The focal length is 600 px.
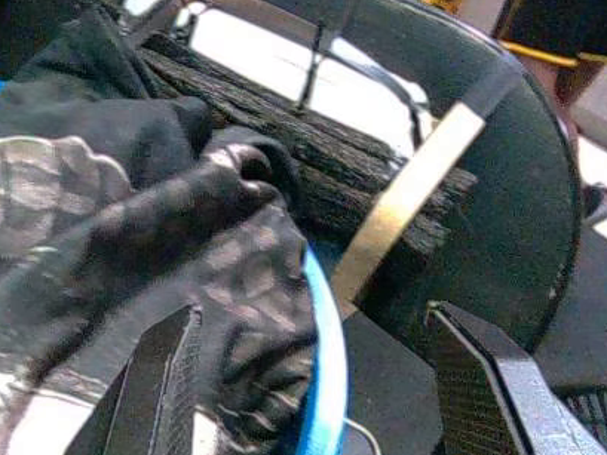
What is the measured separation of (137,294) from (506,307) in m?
0.250

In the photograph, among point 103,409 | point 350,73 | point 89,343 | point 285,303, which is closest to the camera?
point 103,409

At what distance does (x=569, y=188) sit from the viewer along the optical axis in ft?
1.141

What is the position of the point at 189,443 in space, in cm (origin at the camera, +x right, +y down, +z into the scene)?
(-1.9, 3.6, 9.7)

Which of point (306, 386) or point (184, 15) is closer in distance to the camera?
point (306, 386)

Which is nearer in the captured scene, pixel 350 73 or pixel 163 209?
pixel 163 209

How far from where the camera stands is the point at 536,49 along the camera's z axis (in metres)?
1.071

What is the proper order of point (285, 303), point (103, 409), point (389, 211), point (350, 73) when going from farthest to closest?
point (350, 73) → point (389, 211) → point (285, 303) → point (103, 409)

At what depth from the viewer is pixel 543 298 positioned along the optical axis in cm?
35.9

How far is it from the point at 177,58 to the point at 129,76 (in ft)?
0.110

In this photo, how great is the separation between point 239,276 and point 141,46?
0.587ft

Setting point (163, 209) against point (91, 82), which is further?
point (91, 82)

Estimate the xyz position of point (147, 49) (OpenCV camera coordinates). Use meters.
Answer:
(-0.086, -0.098, 0.331)

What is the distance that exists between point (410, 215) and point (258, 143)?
3.66 inches

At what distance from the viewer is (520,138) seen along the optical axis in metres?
0.348

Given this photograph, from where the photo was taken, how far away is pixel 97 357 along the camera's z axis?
16.2 centimetres

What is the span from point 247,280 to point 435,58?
20.2 centimetres

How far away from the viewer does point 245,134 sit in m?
0.248

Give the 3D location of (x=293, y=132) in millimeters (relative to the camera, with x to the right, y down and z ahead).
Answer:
(-6, -48, 309)

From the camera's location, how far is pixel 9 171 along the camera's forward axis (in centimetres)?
16.3

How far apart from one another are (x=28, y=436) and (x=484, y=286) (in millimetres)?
287

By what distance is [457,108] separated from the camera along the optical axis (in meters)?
0.325

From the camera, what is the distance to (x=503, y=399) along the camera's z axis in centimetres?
8.3
